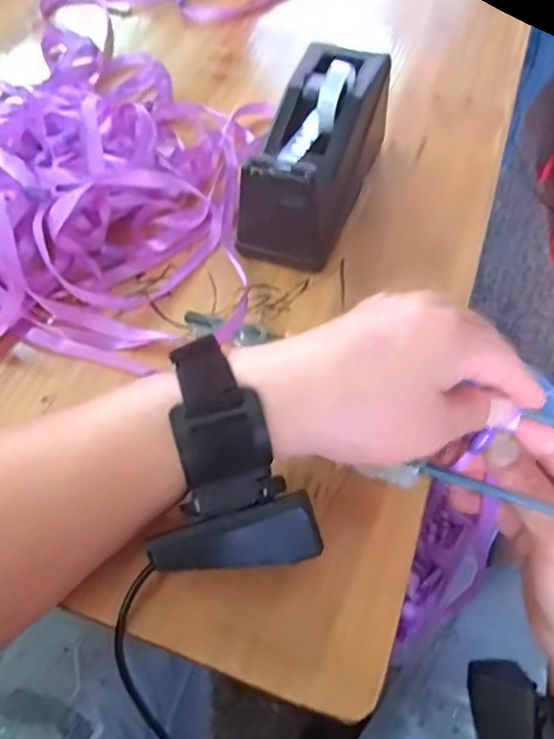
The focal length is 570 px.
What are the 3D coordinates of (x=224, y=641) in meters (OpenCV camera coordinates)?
(-0.023, 0.116, 0.244)

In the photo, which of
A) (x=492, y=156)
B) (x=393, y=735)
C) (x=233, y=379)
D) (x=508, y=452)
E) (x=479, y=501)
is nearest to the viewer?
(x=233, y=379)

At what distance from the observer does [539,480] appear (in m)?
0.294

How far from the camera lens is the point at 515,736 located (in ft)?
0.921

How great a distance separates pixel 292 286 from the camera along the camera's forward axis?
356 millimetres

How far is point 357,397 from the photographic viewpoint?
0.748 ft

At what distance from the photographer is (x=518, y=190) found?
4.817 feet

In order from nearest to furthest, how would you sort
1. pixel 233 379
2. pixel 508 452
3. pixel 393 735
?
pixel 233 379, pixel 508 452, pixel 393 735

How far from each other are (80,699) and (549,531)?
0.395 metres

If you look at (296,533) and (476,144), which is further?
(476,144)

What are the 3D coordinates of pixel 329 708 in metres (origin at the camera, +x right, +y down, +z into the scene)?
(0.021, 0.136, 0.229)

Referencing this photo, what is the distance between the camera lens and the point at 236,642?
0.243 metres

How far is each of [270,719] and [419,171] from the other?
783 millimetres

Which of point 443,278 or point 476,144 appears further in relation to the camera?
point 476,144

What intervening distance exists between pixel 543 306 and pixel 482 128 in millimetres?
926

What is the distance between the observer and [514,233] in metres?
1.396

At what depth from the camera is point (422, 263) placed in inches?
14.39

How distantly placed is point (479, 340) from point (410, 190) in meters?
0.200

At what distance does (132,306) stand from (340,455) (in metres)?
0.180

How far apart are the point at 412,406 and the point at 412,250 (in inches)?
6.63

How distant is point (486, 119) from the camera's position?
1.467 ft

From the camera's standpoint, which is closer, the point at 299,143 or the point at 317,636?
the point at 317,636

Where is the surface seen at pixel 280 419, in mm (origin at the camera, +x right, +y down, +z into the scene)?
(1, 19, 224)
